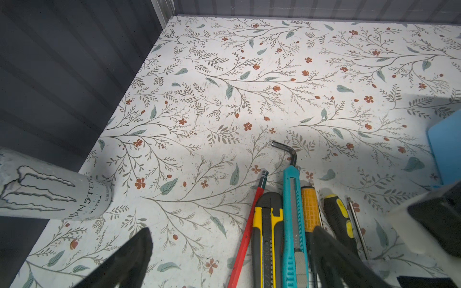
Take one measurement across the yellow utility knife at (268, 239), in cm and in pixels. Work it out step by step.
True size: about 4.2 cm
Edges: (250, 239), (283, 240)
Size in pixels = sqrt((283 - 250)^2 + (240 - 239)^2) = 33 px
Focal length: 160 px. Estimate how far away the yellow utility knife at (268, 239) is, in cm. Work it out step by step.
Distance = focal length * true size / size in pixels = 160 * 4.2 / 33 = 20.4 cm
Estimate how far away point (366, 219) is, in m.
0.226
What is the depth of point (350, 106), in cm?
30.4
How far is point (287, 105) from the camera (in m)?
0.317
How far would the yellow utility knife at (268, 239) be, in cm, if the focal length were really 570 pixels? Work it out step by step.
Distance = focal length * true size / size in pixels = 570 * 4.2 / 33 = 72.5 cm
